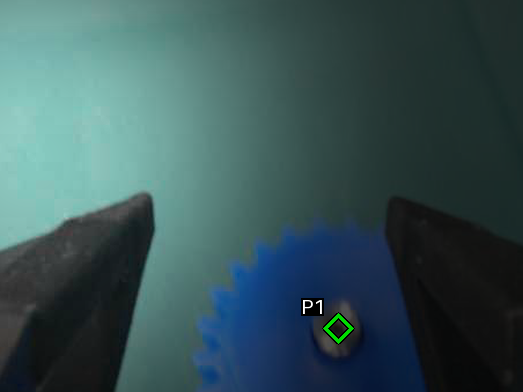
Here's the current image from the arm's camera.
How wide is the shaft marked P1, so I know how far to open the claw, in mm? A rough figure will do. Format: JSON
{"value_mm": 13}
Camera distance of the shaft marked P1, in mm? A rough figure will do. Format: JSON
{"value_mm": 187}
